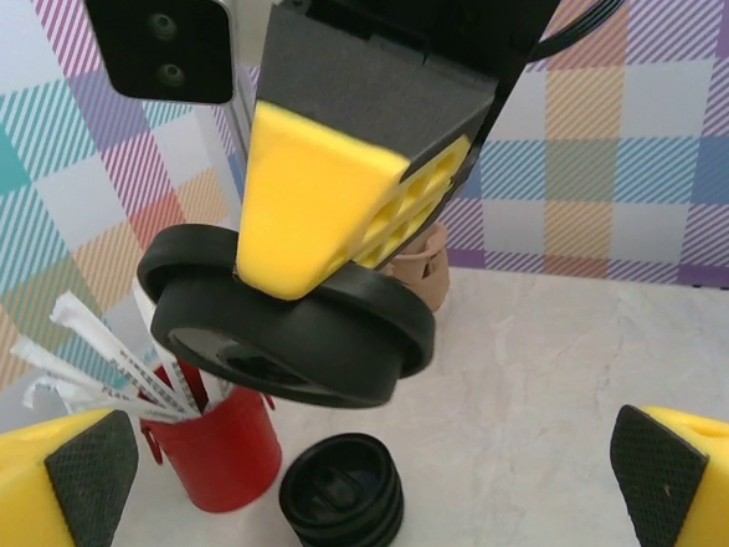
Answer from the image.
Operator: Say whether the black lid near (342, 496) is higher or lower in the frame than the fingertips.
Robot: lower
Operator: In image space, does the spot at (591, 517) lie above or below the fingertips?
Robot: below
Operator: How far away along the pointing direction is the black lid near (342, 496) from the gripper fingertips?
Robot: approximately 0.182 metres
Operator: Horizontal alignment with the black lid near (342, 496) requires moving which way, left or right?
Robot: left
